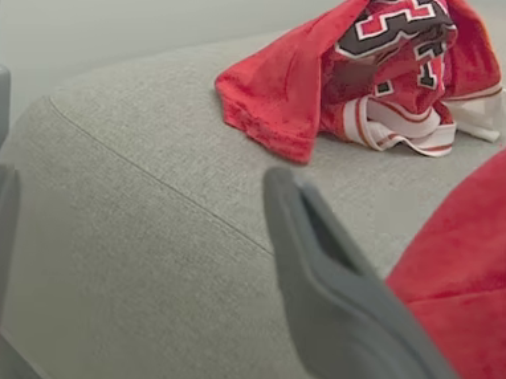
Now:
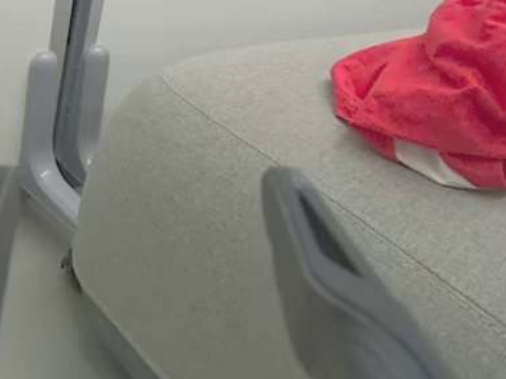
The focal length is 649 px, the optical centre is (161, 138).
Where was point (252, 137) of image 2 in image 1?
[137, 155]
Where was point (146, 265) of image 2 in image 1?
[46, 294]
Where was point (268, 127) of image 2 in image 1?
[153, 144]
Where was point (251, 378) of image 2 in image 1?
out of view
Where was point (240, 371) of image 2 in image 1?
out of view
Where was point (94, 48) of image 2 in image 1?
out of view
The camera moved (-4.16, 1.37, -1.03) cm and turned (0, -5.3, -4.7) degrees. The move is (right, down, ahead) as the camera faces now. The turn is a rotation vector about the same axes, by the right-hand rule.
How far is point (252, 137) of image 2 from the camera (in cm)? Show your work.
Match in image 1: (137, 155)
Lens distortion: small
Without the rotation = (137, 155) rotated by (0, 5.3, 4.7) degrees = (196, 155)
Disparity in x = 196 - 252 = -56 px
Pixels from centre = 196 - 161 = 35 px
Depth = (focal length * move right - pixels from centre * move ahead) / disparity = (649 * (-4.16) - 35 * (-1.03)) / (-56) = (-2699.84 - (-36.05)) / (-56) = -2663.79 / (-56) = 47.6 cm
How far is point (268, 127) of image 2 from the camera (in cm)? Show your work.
Match in image 1: (153, 144)
Lens distortion: small
Without the rotation = (153, 144) rotated by (0, 5.3, 4.7) degrees = (213, 146)
Disparity in x = 213 - 268 = -55 px
Pixels from centre = 213 - 161 = 52 px
Depth = (focal length * move right - pixels from centre * move ahead) / disparity = (649 * (-4.16) - 52 * (-1.03)) / (-55) = (-2699.84 - (-53.56)) / (-55) = -2646.28 / (-55) = 48.1 cm
